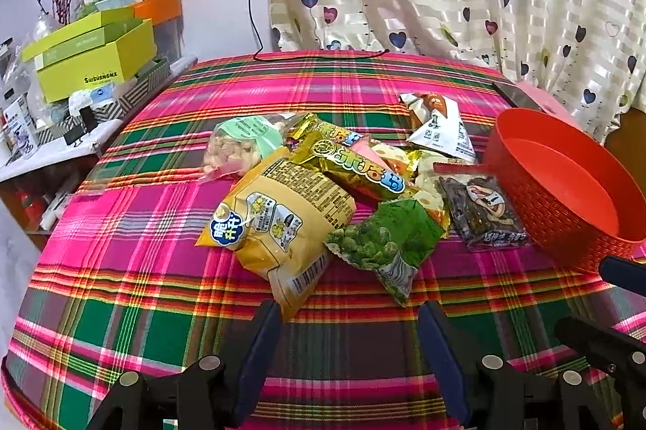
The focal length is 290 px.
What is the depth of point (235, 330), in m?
0.17
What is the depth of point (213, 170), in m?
0.24
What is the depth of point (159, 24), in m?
0.47
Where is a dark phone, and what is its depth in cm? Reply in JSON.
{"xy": [513, 95], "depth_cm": 45.1}
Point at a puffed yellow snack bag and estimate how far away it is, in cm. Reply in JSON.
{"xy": [280, 212], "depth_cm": 16.6}
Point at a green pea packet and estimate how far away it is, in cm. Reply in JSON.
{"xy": [390, 244], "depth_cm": 17.2}
